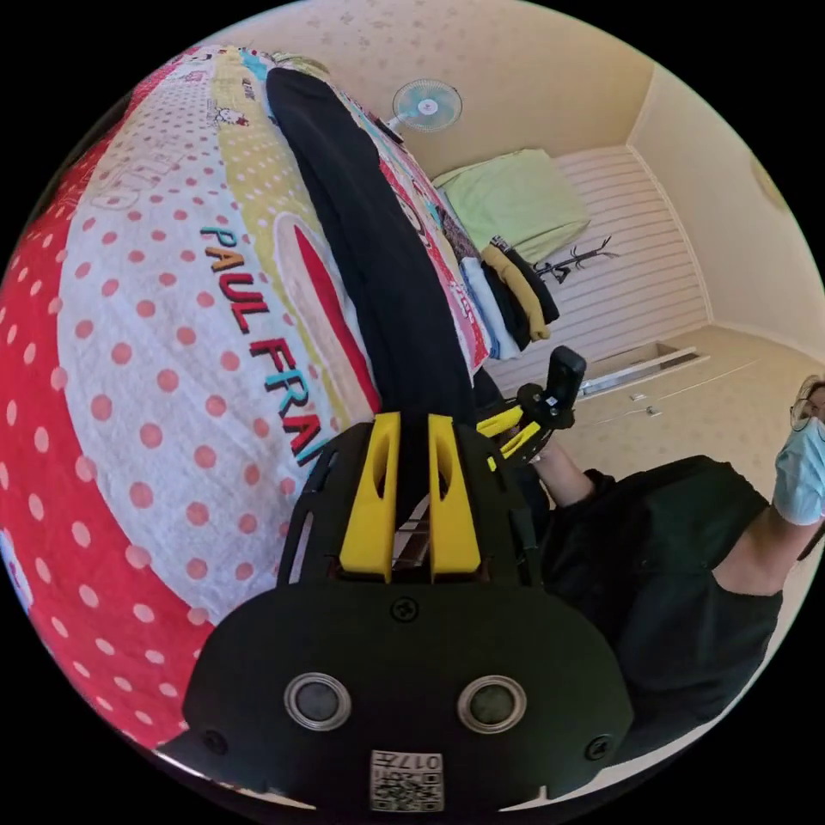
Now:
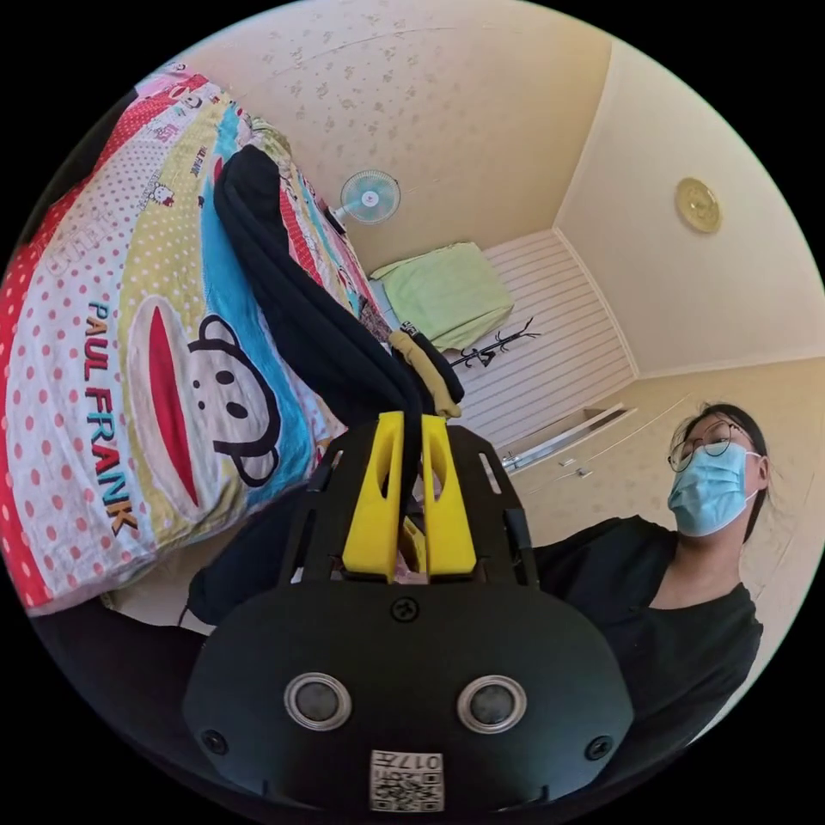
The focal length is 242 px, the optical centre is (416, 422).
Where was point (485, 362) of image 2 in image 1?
[560, 278]
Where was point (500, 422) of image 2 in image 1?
[575, 341]
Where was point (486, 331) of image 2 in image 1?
[561, 245]
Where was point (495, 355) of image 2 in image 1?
[570, 271]
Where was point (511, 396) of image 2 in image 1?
[585, 317]
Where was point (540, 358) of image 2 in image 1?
[616, 281]
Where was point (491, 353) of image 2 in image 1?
[566, 269]
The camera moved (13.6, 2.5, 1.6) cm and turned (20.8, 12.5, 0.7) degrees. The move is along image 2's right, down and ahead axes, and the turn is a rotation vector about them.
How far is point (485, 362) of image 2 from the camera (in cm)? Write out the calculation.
In image 1: (560, 278)
Lens distortion: too large to triangulate
Estimated depth ~ 204.2 cm
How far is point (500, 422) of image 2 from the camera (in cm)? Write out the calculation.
In image 1: (575, 341)
Lens distortion: too large to triangulate
Estimated depth ~ 208.2 cm
